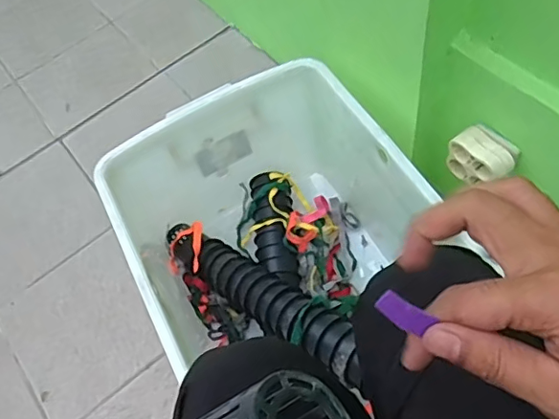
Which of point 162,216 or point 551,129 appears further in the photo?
point 162,216

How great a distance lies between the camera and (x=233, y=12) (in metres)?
1.303

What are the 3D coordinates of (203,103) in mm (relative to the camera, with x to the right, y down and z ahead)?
(-117, -162, 831)

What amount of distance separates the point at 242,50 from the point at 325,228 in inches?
21.18

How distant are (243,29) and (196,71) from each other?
0.158 m

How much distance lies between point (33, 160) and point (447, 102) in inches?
34.92

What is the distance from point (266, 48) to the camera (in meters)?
1.264

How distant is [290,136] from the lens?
1031mm

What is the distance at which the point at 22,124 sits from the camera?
127.5cm

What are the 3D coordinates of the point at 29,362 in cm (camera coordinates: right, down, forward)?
(-45.4, 27.7, 98.2)

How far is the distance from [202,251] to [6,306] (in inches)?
17.12

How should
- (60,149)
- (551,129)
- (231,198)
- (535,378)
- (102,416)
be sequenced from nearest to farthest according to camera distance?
(535,378), (551,129), (102,416), (231,198), (60,149)

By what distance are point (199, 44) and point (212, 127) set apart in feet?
1.733

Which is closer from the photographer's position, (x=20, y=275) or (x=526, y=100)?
(x=526, y=100)

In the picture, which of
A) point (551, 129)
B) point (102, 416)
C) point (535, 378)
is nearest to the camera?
point (535, 378)

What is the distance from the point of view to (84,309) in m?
1.020

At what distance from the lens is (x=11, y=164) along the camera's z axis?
1.216 m

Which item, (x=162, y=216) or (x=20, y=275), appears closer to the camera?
(x=162, y=216)

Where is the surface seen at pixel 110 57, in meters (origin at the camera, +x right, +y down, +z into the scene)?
(-0.424, -0.381, 1.357)

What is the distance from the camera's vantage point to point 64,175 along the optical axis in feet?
3.798

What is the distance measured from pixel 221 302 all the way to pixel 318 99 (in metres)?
0.364

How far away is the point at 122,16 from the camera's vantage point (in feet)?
4.674

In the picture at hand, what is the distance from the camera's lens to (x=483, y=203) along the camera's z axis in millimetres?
248
